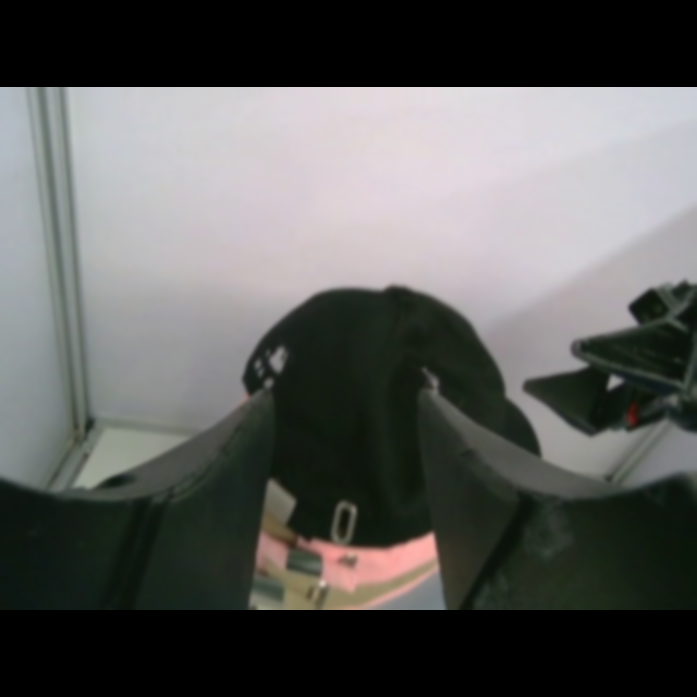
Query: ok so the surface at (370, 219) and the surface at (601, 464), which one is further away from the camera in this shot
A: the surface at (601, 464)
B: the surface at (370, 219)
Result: A
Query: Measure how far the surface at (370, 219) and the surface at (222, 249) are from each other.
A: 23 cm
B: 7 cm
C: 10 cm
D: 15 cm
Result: A
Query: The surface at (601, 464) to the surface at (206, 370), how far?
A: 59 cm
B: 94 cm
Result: B
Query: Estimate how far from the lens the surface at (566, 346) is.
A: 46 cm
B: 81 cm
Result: B
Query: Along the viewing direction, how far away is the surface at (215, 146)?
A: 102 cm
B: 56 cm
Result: B
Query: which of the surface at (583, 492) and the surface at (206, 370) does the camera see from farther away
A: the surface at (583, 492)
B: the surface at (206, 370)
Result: B
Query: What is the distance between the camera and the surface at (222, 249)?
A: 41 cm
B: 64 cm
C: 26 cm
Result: B
